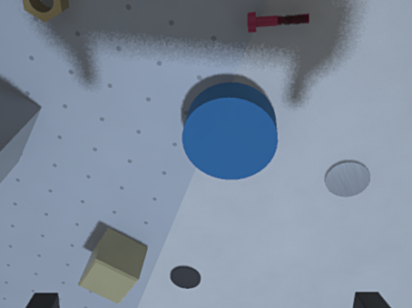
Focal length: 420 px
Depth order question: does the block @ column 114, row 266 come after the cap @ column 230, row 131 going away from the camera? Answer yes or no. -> yes
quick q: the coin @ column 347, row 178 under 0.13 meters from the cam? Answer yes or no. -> no
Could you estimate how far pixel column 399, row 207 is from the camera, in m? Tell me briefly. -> Around 0.260 meters.
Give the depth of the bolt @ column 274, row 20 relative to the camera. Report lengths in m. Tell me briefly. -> It's 0.199 meters away.
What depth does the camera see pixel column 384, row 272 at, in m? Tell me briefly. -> Pixel column 384, row 272 sits about 0.290 meters away.
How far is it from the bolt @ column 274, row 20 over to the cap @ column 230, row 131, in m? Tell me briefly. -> Roughly 0.058 meters in a straight line.
